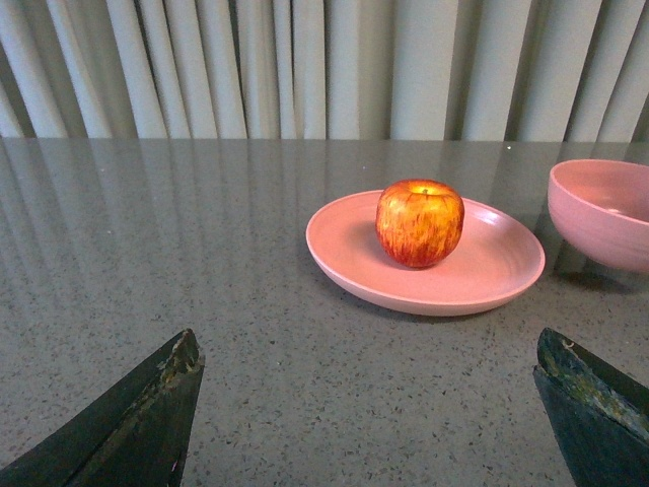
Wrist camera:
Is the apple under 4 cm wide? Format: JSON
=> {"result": false}
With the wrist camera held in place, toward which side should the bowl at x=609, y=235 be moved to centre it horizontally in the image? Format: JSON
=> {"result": "left"}
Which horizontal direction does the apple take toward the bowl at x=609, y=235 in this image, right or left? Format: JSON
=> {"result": "right"}
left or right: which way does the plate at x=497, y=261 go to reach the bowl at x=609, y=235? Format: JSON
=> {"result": "right"}
